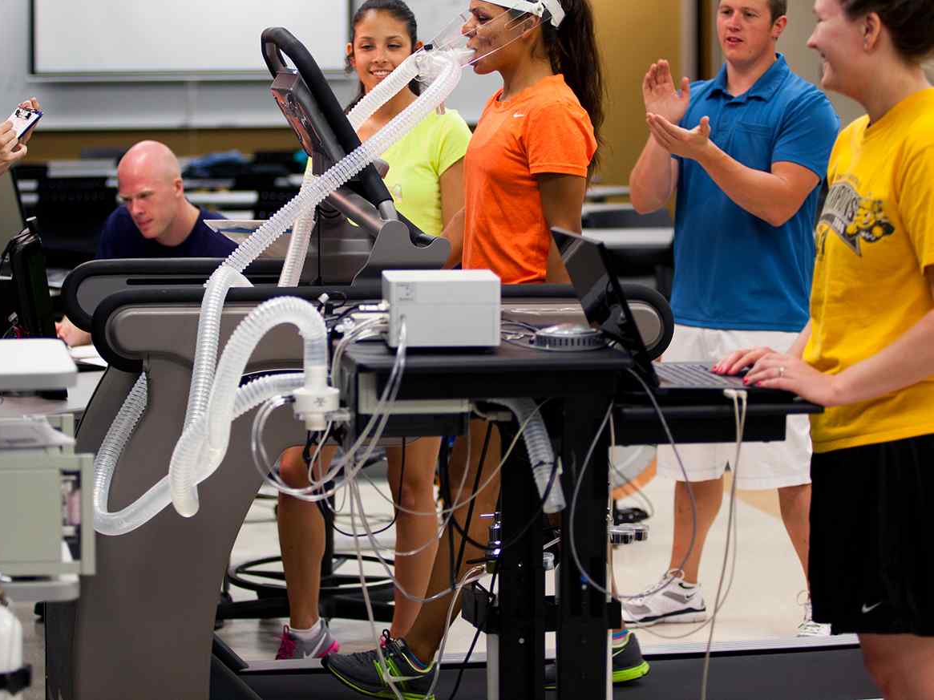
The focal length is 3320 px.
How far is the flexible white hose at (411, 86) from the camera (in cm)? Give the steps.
Edge pixels: (345, 112), (429, 46)
Real span: about 18.9 cm
Apparent span = sqrt((429 - 345)^2 + (112 - 46)^2) = 107 px
Depth = focal length * real span / apparent span = 3320 * 18.9 / 107 = 586.4 cm
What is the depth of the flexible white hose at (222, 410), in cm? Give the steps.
Edge pixels: (297, 297), (187, 517)
Real span: about 39.5 cm
Apparent span = sqrt((297 - 187)^2 + (517 - 297)^2) = 246 px
Depth = focal length * real span / apparent span = 3320 * 39.5 / 246 = 533.1 cm
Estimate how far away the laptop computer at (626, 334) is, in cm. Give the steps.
Edge pixels: (550, 230), (765, 403)
Real span: about 44.3 cm
Apparent span = sqrt((765 - 550)^2 + (403 - 230)^2) = 276 px
Depth = focal length * real span / apparent span = 3320 * 44.3 / 276 = 532.9 cm
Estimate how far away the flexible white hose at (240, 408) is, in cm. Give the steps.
Edge pixels: (109, 536), (289, 373)
Real span: about 40.9 cm
Apparent span = sqrt((289 - 109)^2 + (536 - 373)^2) = 243 px
Depth = focal length * real span / apparent span = 3320 * 40.9 / 243 = 558.8 cm
